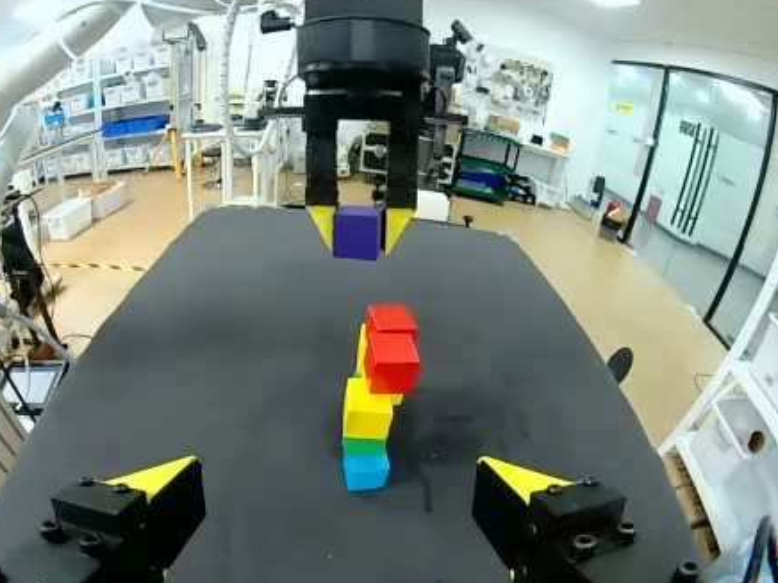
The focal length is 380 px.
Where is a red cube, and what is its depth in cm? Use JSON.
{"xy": [389, 361], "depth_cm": 23.7}
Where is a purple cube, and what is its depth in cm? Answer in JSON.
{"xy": [359, 227], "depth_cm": 23.7}
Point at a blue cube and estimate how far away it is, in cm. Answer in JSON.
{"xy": [366, 469], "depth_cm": 27.0}
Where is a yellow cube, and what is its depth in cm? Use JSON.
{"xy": [366, 419], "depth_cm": 24.7}
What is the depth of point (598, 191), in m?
3.91
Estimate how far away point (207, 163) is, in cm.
373.4
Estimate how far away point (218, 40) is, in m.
3.06
